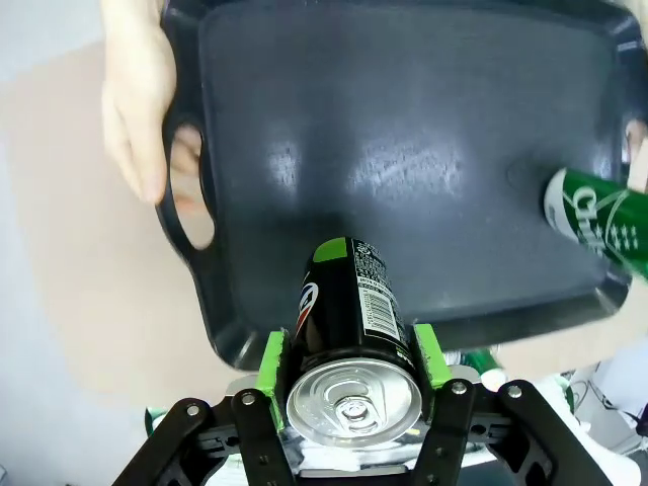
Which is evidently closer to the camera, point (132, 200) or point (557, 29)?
point (557, 29)

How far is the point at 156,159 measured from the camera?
21.0 centimetres

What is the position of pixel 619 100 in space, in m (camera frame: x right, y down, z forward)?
(0.264, -0.132, 0.232)

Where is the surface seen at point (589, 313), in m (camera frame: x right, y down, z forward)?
(0.253, 0.063, 0.281)

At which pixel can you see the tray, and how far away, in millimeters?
(406,152), 255 millimeters

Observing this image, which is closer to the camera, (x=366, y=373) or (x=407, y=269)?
(x=366, y=373)

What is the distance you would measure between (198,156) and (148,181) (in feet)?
0.157

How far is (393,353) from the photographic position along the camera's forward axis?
12.1cm

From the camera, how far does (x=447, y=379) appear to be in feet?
0.357

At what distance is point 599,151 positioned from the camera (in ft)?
0.815

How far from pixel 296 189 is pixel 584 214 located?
0.683 ft

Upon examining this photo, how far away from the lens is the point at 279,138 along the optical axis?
25.3 centimetres

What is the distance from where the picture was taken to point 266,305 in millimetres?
297

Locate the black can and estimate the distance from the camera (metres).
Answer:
(354, 333), 0.128 metres

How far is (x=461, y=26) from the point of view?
0.221 m

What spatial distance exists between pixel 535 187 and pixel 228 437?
0.278m

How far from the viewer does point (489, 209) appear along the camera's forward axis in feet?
0.878

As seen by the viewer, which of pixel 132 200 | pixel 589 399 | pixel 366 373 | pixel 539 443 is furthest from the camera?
pixel 589 399

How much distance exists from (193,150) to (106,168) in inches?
10.70
